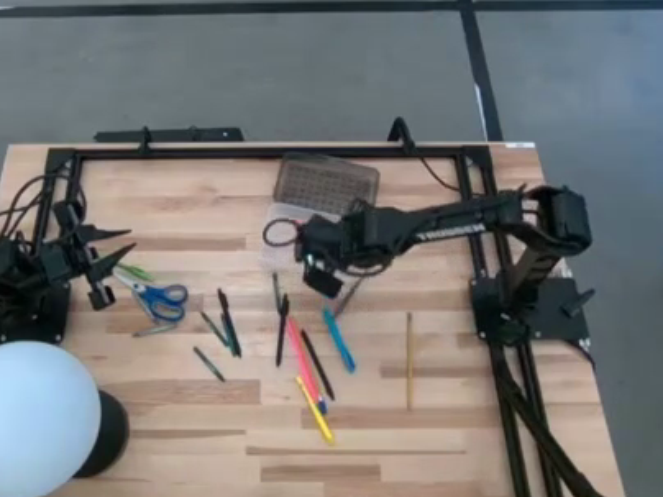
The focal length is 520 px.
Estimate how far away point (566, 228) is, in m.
0.668
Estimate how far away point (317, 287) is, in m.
0.933
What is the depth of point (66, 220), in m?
0.821
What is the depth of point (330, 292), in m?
0.936
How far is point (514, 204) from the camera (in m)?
0.674
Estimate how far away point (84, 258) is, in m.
0.838
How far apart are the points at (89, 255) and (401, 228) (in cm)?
49.1
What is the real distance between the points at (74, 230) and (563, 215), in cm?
71.1
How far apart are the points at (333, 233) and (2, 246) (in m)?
0.498
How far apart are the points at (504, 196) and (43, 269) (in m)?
0.689
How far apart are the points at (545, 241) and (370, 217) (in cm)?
23.3
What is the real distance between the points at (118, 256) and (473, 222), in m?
0.531
